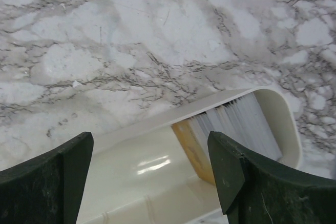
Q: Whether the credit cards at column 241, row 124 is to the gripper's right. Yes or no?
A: Yes.
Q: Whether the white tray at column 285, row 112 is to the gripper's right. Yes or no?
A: Yes.
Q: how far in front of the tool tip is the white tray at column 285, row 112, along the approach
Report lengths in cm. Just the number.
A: 6.5
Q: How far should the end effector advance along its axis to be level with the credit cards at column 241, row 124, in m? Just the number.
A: 0.054
